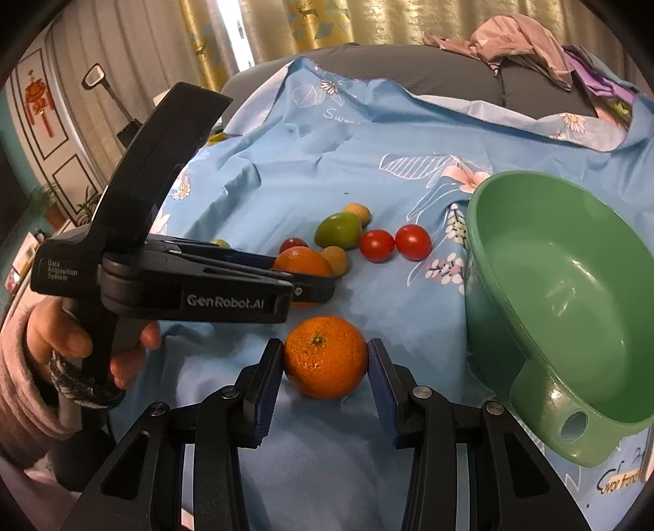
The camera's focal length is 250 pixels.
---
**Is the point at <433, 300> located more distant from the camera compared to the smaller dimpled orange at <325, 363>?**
yes

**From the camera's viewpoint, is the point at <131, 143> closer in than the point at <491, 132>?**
yes

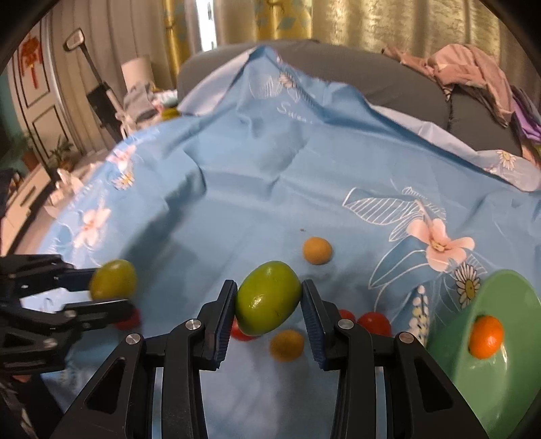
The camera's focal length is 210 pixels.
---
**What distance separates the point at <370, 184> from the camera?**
about 26.1 centimetres

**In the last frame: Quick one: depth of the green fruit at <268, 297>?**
about 10.2 centimetres

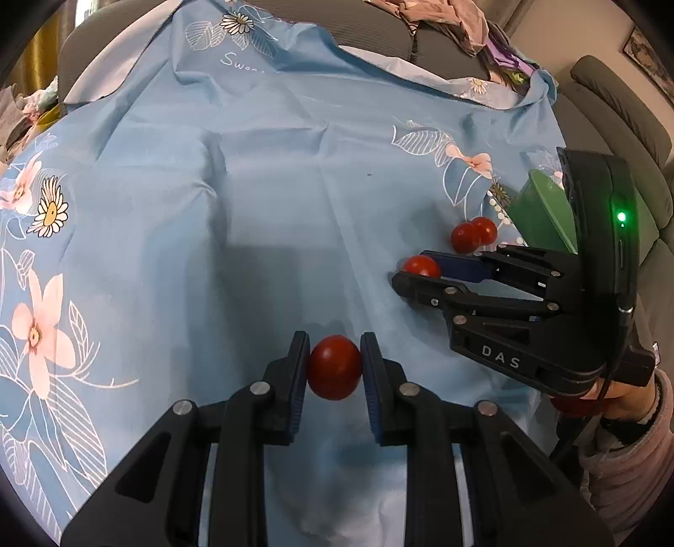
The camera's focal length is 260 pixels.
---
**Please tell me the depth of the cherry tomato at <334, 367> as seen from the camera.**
about 10.4 centimetres

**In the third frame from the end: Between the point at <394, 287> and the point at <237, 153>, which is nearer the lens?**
the point at <394, 287>

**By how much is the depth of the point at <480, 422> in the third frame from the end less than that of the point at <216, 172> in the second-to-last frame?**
19.5 centimetres

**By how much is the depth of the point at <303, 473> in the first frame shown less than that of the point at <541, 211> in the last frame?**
8.2 centimetres

